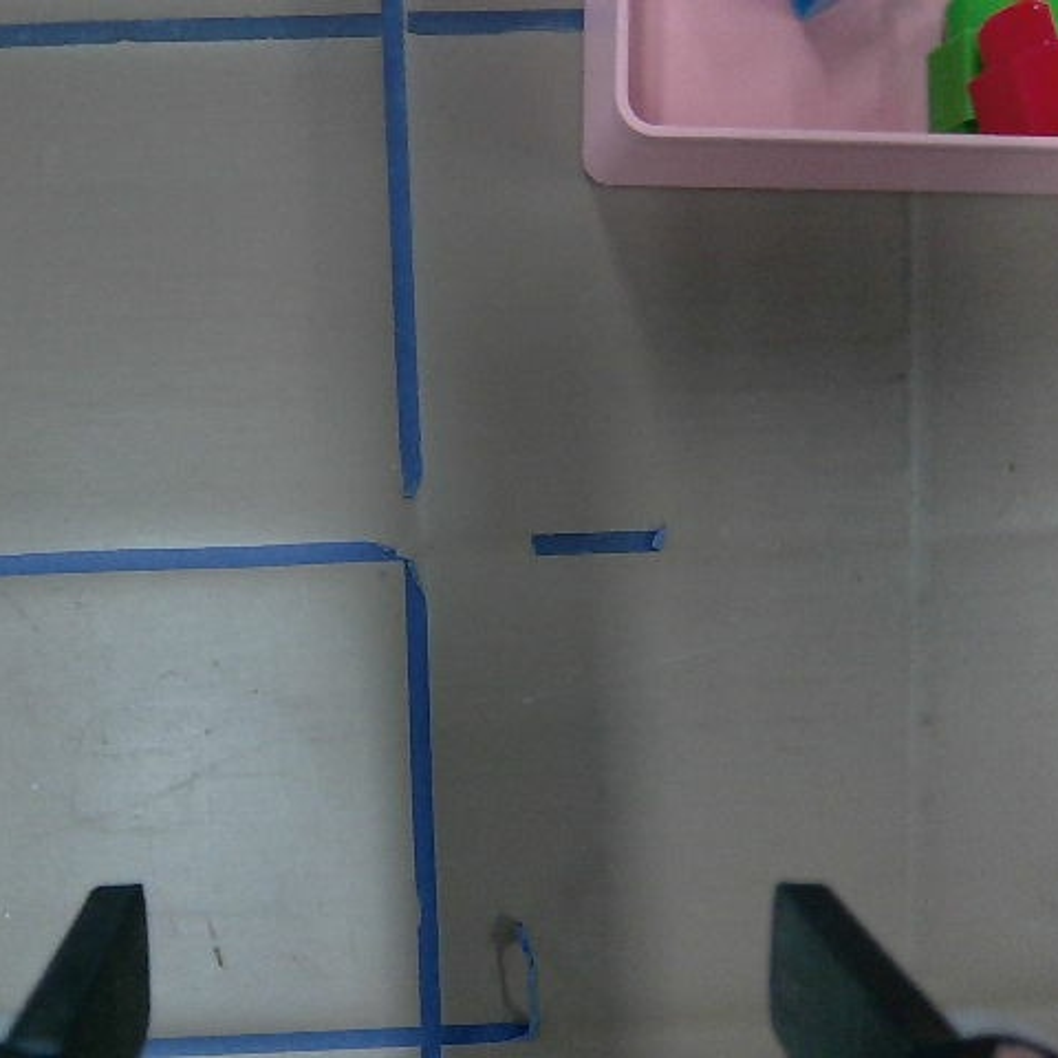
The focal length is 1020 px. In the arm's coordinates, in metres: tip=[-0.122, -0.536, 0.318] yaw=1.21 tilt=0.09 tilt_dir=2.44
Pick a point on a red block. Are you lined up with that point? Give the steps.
Red block: at (1030, 89)
Going straight down, the gripper lands at: (399, 633)
Error right in the image: about 0.260 m
Error up in the image: about 0.228 m
Image right, in the arm's axes = (cos(yaw), sin(yaw)) = (cos(1.21), sin(1.21)) = (0.353, 0.936)
Image up, in the arm's axes = (-sin(yaw), cos(yaw)) = (-0.936, 0.353)
Move = error right * image right + error up * image up = 0.260 * (0.353, 0.936) + 0.228 * (-0.936, 0.353) = (-0.122, 0.324) m
Target = tip + move = (-0.122, -0.536) + (-0.122, 0.324) = (-0.244, -0.212) m
Distance to move = sqrt((-0.122)^2 + 0.324^2) = 0.346 m
Lined up (within 0.02 m)? 0.346 >= 0.02, so no
